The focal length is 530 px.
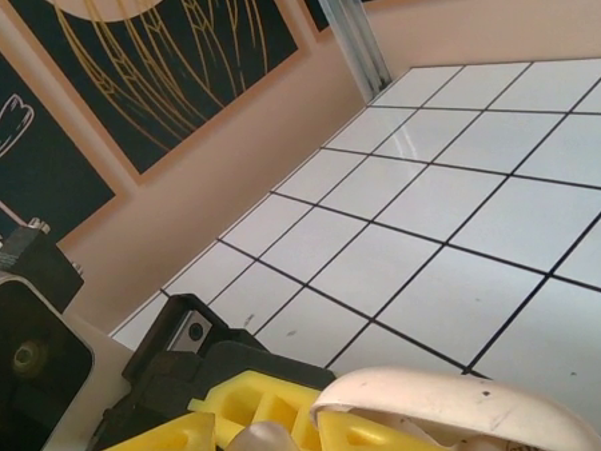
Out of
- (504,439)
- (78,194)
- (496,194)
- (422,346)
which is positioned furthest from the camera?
(78,194)

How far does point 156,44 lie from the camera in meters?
0.687

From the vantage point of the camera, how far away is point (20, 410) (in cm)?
10.9

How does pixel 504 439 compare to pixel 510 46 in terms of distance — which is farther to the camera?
pixel 510 46

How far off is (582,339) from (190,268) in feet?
1.499

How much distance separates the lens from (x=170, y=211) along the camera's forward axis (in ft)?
2.416

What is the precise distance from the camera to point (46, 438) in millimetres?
116

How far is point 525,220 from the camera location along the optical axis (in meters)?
0.467

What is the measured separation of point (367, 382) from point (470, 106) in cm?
61.4

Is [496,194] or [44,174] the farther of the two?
[44,174]

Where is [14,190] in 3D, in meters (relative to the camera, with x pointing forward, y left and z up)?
(0.619, 0.351, 0.044)

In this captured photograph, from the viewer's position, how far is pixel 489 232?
477 mm

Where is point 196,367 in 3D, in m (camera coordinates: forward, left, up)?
(0.145, 0.029, -0.040)

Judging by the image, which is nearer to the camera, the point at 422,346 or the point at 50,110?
the point at 422,346

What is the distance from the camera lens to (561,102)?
0.577m

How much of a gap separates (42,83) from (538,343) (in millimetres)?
591

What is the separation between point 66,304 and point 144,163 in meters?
0.600

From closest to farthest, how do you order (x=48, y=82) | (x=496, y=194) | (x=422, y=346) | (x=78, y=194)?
1. (x=422, y=346)
2. (x=496, y=194)
3. (x=48, y=82)
4. (x=78, y=194)

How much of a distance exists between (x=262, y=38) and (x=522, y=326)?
557 mm

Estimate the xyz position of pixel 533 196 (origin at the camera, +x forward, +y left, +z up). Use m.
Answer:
(0.485, -0.205, 0.025)

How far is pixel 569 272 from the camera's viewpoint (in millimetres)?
405

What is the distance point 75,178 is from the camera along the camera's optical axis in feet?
2.158

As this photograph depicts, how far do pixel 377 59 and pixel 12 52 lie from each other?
531 millimetres
